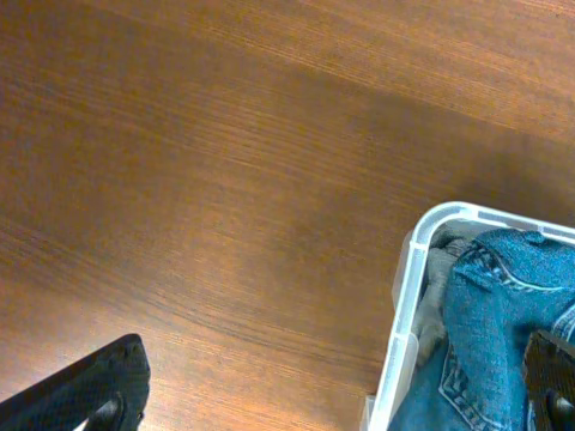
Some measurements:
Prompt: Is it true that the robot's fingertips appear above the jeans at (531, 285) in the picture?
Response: no

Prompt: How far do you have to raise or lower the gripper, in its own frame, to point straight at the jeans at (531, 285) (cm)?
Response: 7.4 centimetres down

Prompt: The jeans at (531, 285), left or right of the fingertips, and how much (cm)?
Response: 12.1 centimetres to the right

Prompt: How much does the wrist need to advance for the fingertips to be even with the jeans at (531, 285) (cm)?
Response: 12.9 centimetres

